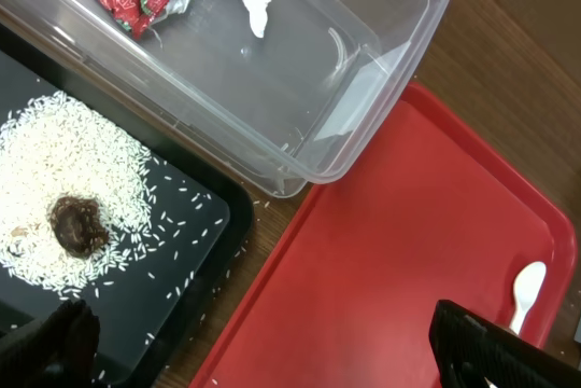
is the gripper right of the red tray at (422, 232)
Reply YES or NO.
NO

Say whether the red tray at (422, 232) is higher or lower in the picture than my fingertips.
In the picture, the red tray at (422, 232) appears higher than the fingertips.

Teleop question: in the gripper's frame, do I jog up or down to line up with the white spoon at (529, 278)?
Go down.

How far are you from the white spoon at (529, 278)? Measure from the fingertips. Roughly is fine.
About 39 cm straight-line.

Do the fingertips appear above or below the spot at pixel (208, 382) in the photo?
The fingertips appear above the spot at pixel (208, 382) in the photo.

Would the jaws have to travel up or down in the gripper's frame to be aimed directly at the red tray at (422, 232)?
It's down in the gripper's frame.

